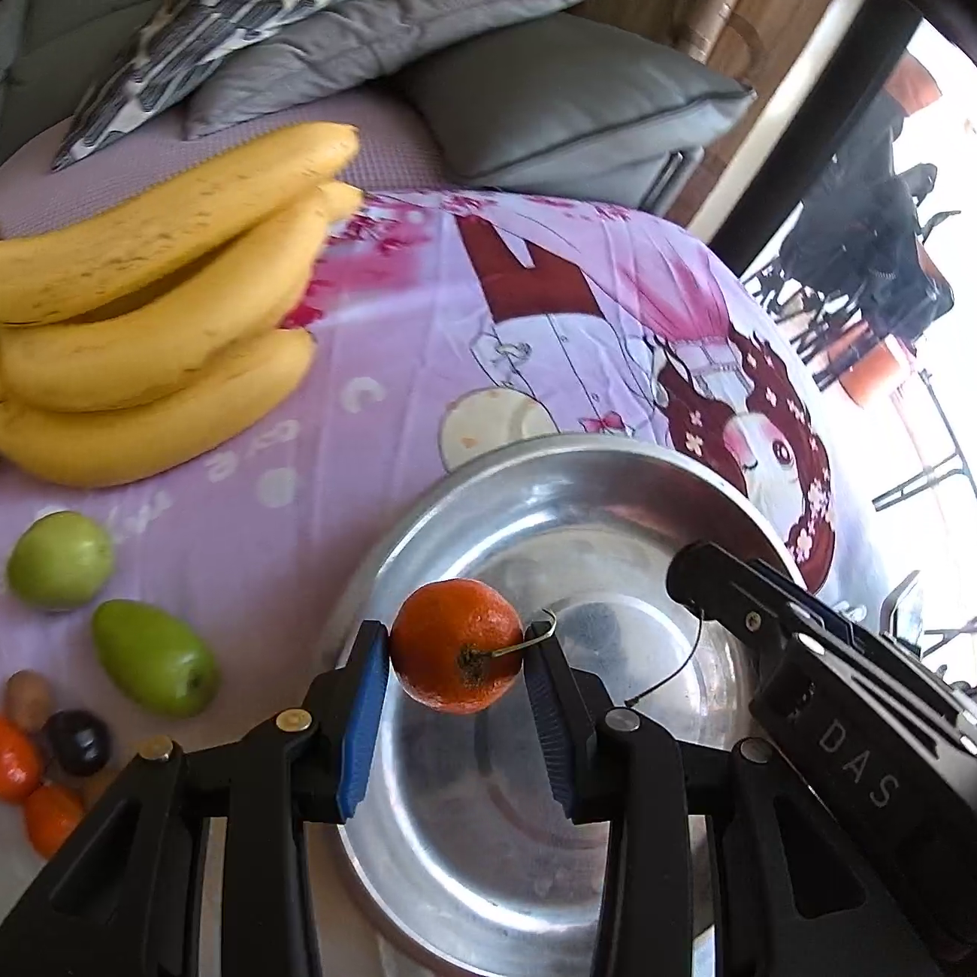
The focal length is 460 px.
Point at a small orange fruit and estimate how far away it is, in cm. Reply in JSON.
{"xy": [456, 645], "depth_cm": 11.0}
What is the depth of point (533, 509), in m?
0.188
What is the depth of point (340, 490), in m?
0.184
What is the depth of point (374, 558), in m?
0.149
